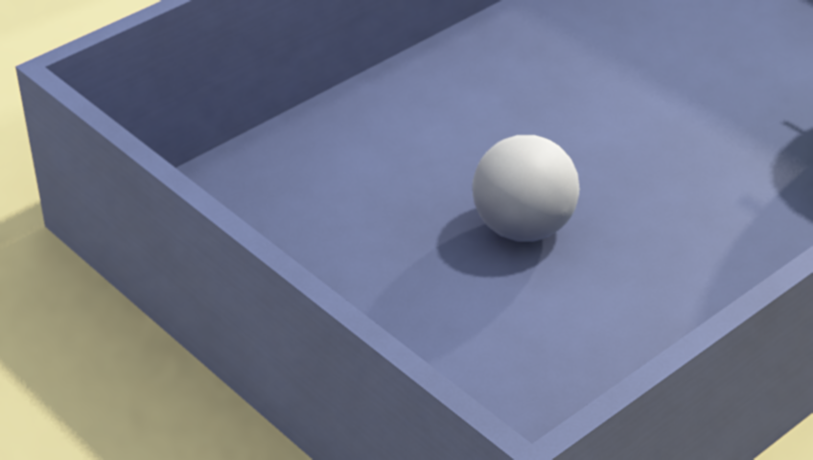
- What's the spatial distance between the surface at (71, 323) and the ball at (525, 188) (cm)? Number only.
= 17.1
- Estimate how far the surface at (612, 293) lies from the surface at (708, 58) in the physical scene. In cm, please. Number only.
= 15.9
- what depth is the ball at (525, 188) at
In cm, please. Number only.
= 61.9
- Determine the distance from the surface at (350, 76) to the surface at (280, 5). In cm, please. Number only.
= 6.1
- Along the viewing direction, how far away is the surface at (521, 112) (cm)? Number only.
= 70.8
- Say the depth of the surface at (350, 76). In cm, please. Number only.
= 72.7
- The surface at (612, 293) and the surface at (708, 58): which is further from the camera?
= surface at (708, 58)
